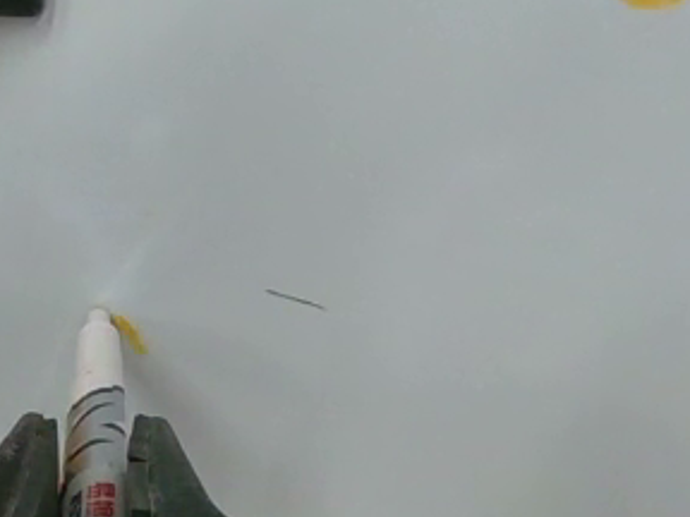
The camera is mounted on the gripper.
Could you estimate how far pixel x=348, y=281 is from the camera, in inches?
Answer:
7.5
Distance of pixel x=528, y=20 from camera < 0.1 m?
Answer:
No.
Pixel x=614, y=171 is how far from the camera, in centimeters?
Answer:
17.8
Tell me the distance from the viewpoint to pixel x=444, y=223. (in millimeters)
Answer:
184
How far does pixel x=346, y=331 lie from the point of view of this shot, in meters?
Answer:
0.195
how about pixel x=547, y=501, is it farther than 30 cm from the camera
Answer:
No.
